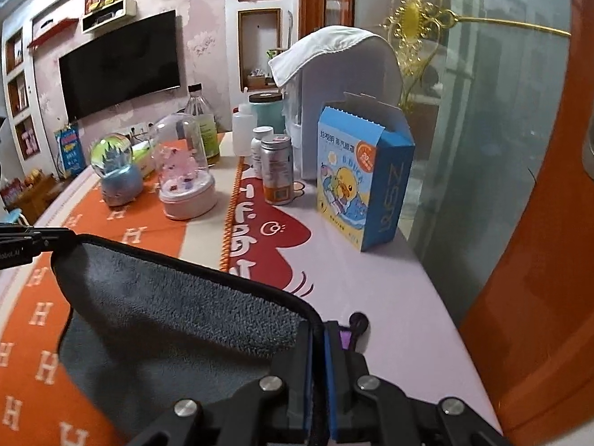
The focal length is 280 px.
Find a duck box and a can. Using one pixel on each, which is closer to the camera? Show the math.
Duck box: at (363, 181), depth ≈ 32.0 cm
Can: at (278, 168), depth ≈ 42.3 cm
Comparison: 32.0 < 42.3
Closer to the camera: duck box
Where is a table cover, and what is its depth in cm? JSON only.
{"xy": [388, 280], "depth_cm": 34.2}
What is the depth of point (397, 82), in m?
0.366
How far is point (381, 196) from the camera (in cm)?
32.9
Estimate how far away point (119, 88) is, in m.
1.394
